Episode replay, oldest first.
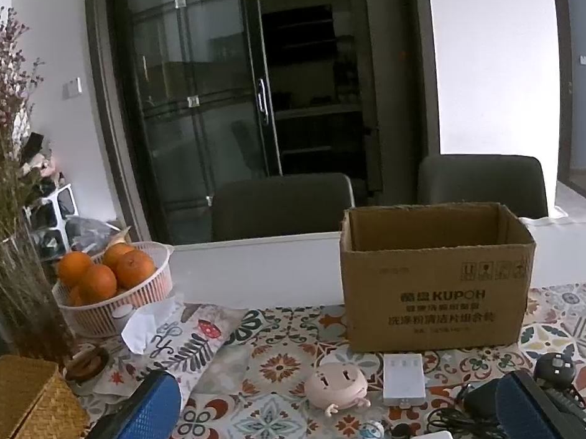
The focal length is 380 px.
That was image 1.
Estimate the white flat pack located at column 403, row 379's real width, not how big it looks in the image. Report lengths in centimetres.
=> 5.1 cm
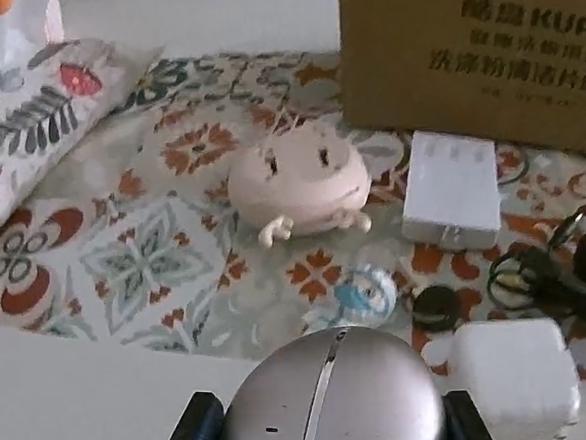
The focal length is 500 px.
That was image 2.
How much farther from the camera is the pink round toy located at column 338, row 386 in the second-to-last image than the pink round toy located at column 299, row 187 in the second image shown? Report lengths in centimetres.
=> 18.1 cm
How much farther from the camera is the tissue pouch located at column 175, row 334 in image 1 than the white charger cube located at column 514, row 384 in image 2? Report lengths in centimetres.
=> 30.3 cm
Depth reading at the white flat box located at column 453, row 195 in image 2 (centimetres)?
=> 24.7 cm
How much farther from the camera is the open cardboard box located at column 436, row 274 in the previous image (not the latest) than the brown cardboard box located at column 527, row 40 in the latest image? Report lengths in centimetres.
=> 19.2 cm
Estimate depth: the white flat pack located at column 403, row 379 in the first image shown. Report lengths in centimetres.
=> 43.1 cm
